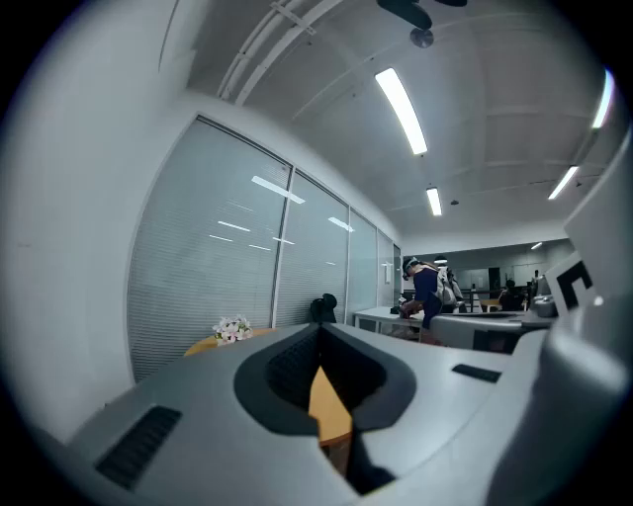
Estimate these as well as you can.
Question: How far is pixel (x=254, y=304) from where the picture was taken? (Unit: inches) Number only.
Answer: 43.5

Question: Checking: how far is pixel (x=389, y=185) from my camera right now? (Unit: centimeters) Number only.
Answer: 301.4

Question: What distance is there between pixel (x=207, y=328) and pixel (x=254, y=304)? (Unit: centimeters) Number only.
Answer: 39.4

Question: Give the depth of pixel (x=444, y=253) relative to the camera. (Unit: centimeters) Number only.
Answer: 368.2

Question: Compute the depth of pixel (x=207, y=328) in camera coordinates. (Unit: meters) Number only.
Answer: 0.832

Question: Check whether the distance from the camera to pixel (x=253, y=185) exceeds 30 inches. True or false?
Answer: True

